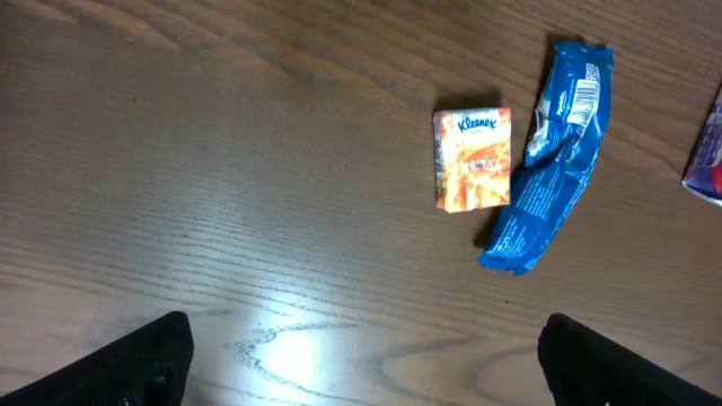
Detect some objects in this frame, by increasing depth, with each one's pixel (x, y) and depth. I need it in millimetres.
orange Kleenex tissue pack: [472, 147], 262 mm
blue snack wrapper: [573, 107], 269 mm

